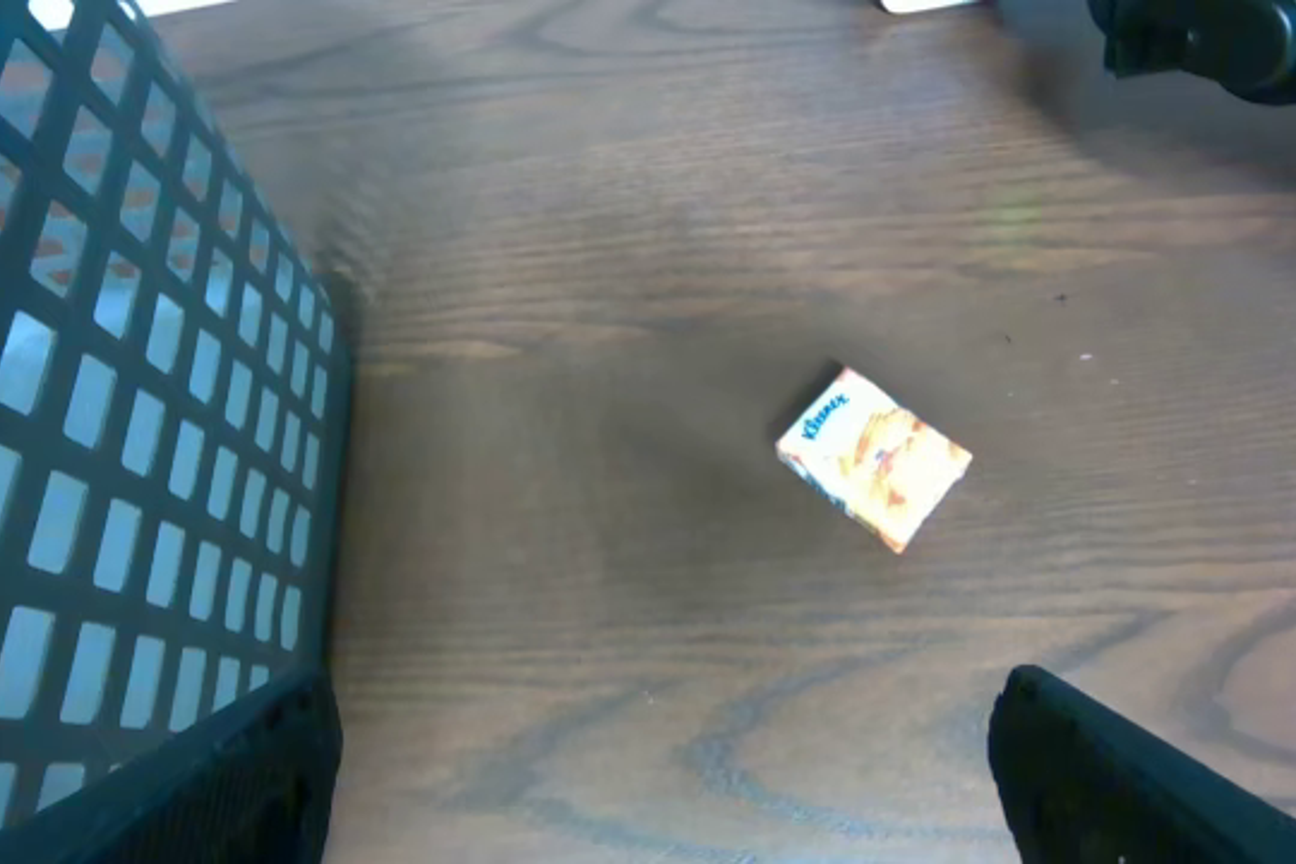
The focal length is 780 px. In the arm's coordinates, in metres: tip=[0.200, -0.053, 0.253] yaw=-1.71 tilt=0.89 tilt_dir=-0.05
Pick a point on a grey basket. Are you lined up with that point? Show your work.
Grey basket: pixel (121, 375)
Going straight down, the gripper lands at: (722, 766)
Gap right in the picture: about -0.176 m
Gap up in the picture: about 0.105 m
Picture right, in the arm's axes = (cos(yaw), sin(yaw)) = (cos(-1.71), sin(-1.71)) = (-0.139, -0.990)
Picture up, in the arm's axes = (-sin(yaw), cos(yaw)) = (0.990, -0.139)
Move = gap right * picture right + gap up * picture up = -0.176 * (-0.139, -0.990) + 0.105 * (0.990, -0.139) = (0.128, 0.160) m
Target = tip + move = (0.200, -0.053) + (0.128, 0.160) = (0.328, 0.107) m
Length of the move = sqrt(0.128^2 + 0.160^2) = 0.205 m
Lined up (within 0.02 m)? 0.205 >= 0.02, so no
